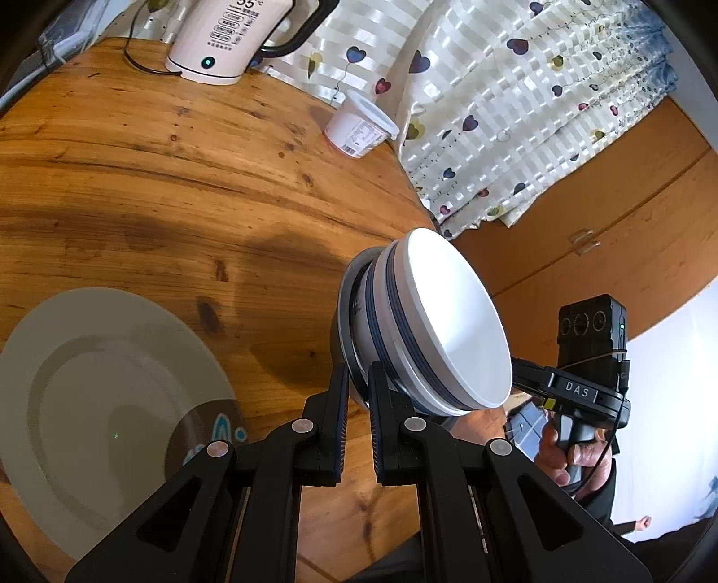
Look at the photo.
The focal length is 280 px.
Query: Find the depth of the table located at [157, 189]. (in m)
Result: 0.172 m
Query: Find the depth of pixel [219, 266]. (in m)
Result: 0.191 m
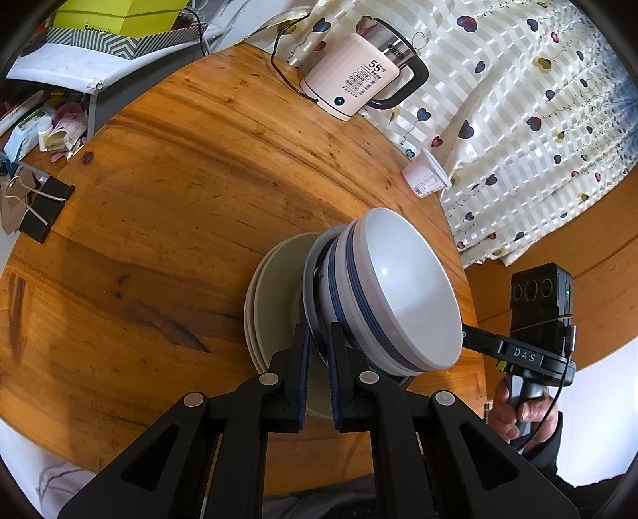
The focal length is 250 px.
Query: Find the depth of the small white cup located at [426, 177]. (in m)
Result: 0.508 m
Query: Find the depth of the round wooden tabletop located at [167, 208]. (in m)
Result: 0.159 m
